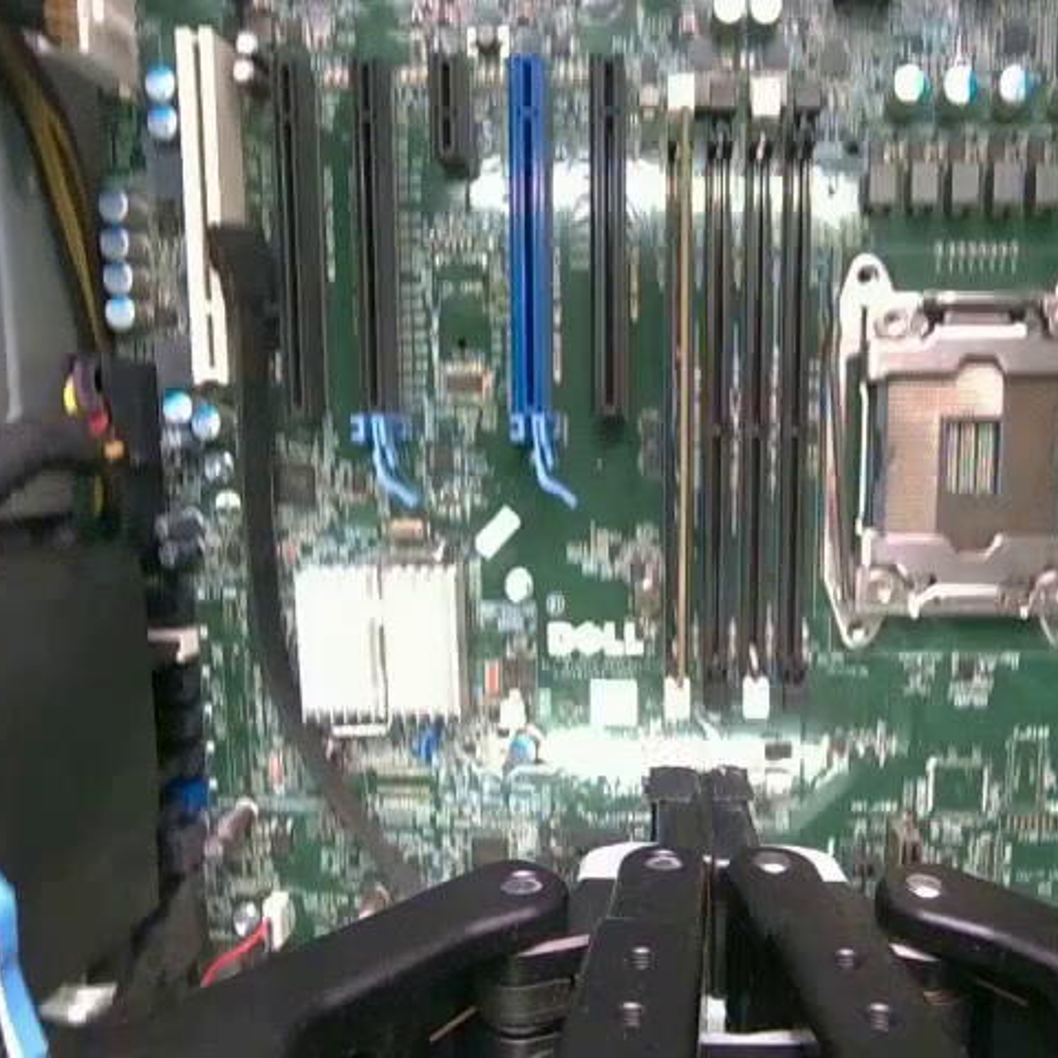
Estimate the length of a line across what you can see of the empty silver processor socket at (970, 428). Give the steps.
Actual span ≈ 8.6 cm
Edge pixels: (966, 616), (973, 292)
Span in pixels = √((973 - 966)² + (616 - 292)²) = 324 px
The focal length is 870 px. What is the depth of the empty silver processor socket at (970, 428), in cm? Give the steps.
Distance = focal length × actual span / span in pixels = 870 × 8.6 / 324 = 23.1 cm
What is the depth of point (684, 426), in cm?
23.4
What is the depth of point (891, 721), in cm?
24.4
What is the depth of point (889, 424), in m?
0.231
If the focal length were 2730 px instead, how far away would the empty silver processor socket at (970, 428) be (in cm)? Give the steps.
Distance = focal length × actual span / span in pixels = 2730 × 8.6 / 324 = 72.5 cm
